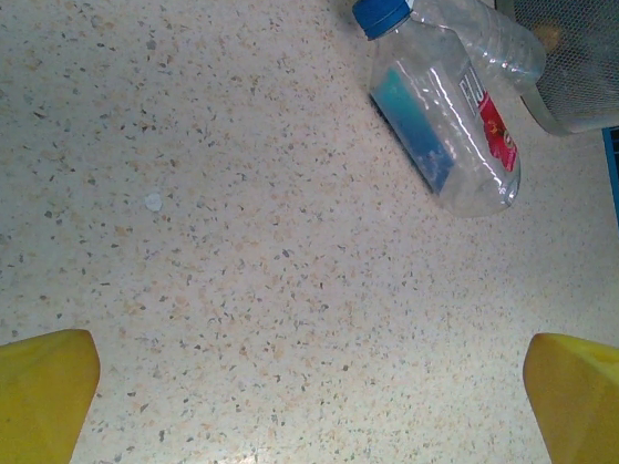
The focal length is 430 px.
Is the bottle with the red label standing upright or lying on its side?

It is lying on its side.

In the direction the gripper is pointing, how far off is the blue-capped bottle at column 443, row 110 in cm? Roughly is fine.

19

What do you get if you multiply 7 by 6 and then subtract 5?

Thirty-seven

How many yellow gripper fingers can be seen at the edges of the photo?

Two yellow gripper fingers can be seen.

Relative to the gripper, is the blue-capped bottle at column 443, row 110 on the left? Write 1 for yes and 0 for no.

0

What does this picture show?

A speckled pale surface with clear plastic bottles and part of a mesh container near the top right, seen between two yellow gripper fingers.

